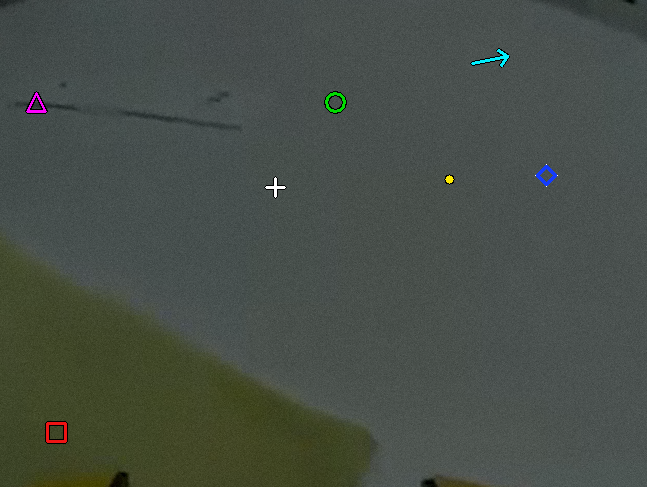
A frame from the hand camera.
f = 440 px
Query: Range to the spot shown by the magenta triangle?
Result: About 14.4 inches
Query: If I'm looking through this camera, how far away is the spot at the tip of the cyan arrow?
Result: About 16.0 inches
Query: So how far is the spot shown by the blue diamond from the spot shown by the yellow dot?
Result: About 2.8 inches
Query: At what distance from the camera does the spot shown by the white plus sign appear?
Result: About 9.7 inches
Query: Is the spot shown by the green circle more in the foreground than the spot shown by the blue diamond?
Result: No
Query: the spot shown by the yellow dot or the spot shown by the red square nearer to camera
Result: The spot shown by the red square
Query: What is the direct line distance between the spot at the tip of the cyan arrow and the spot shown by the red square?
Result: About 19.2 inches
